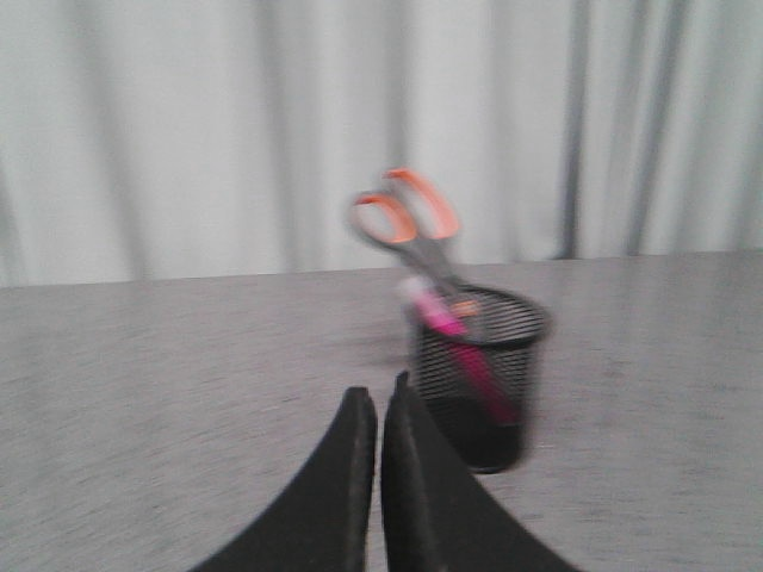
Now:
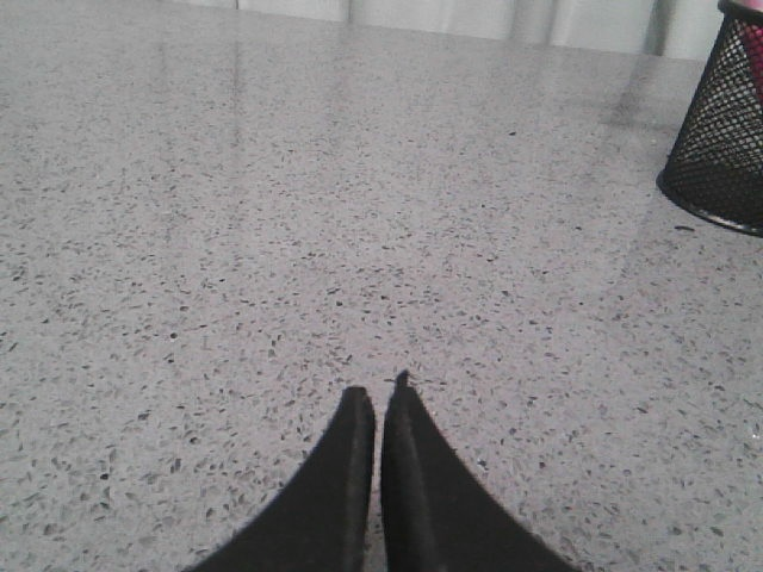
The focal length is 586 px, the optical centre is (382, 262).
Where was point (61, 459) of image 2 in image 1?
out of view
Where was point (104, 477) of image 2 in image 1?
out of view
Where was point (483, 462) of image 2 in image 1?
out of view
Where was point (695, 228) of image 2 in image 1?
hidden
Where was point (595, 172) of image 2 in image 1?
hidden
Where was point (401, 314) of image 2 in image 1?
out of view
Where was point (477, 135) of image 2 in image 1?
[259, 409]
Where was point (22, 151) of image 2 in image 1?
out of view
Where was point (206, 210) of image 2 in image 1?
out of view
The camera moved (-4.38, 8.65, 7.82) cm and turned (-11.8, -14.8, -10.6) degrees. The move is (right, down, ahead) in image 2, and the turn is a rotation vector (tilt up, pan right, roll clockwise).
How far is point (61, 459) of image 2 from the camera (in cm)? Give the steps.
Same point in image 1: out of view, so can't triangulate
Depth by eye ≈ 15.4 cm
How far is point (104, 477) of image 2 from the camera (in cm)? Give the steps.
Same point in image 1: out of view, so can't triangulate
Depth by eye ≈ 15.1 cm
